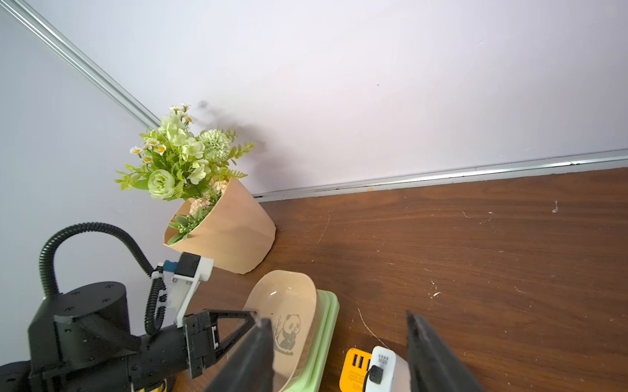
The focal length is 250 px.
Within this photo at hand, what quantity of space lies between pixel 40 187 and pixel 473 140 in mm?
892

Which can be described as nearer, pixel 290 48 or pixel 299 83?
pixel 290 48

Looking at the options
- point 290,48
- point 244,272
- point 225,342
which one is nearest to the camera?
point 225,342

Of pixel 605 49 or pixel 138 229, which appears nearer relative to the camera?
pixel 605 49

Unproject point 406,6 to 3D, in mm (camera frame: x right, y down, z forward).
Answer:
(112, -212, 285)

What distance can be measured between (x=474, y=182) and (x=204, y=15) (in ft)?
1.74

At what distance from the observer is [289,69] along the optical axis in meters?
0.43

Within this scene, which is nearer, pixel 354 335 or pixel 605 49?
pixel 605 49

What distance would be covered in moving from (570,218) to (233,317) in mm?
480

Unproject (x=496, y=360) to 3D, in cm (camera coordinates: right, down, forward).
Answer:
(20.7, 17.4, 26.6)

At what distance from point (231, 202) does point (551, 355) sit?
1.787 feet

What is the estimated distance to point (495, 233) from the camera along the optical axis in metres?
0.34

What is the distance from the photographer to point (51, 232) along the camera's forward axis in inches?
23.85

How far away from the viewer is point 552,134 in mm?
319

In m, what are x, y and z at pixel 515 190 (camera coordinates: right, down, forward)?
(0.315, -0.008, 0.362)

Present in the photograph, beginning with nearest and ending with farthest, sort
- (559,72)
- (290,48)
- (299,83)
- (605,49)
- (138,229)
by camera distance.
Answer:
(605,49)
(559,72)
(290,48)
(299,83)
(138,229)

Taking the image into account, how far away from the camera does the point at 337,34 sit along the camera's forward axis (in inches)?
13.69

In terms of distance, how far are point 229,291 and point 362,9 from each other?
626mm

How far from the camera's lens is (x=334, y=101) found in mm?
442

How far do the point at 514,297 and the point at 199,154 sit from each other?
56.3 centimetres

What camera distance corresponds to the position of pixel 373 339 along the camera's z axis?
14.29 inches

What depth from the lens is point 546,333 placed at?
0.25 metres

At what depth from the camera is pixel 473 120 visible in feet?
1.16
